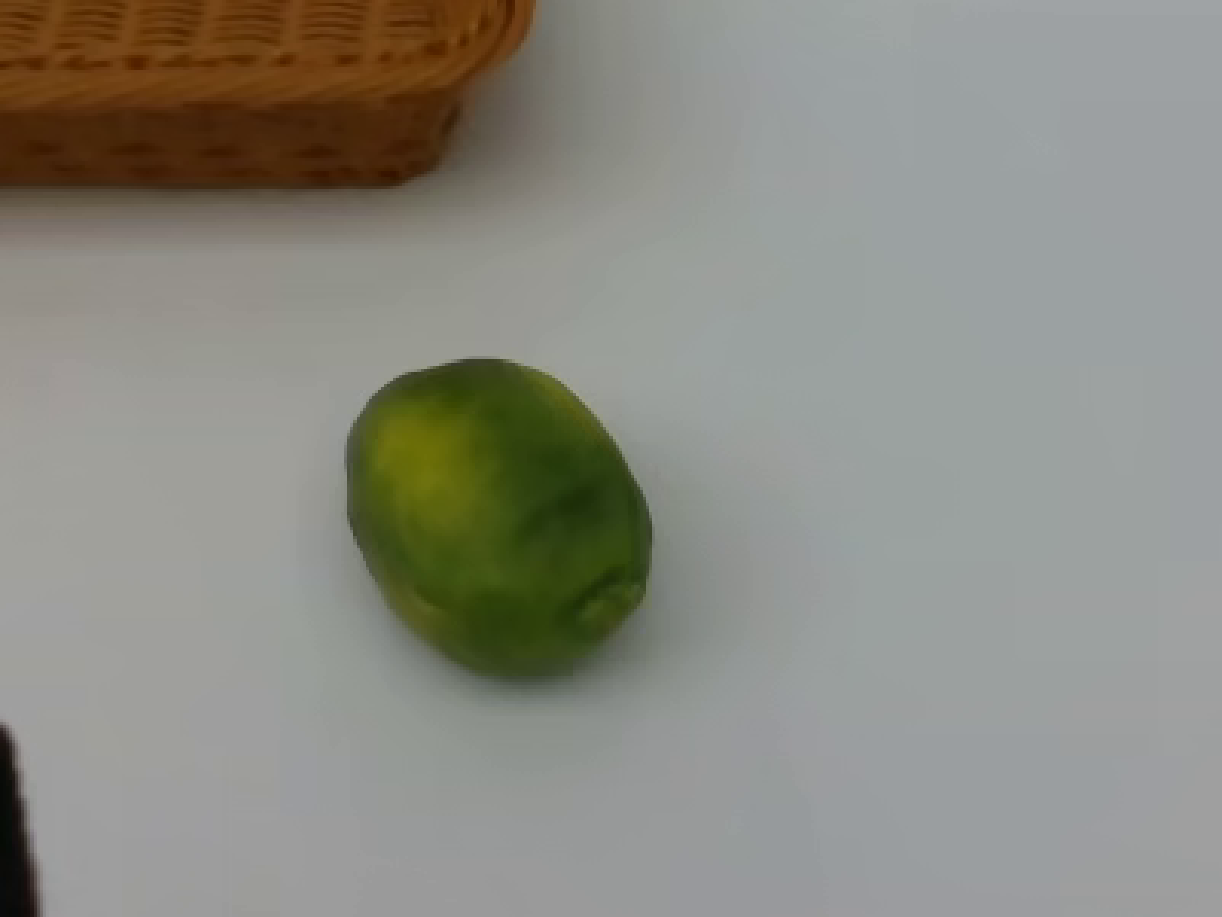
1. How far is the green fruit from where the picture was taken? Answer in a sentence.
It's roughly 39.2 cm from the lens.
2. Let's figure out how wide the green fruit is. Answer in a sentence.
My estimate is 6.0 cm.
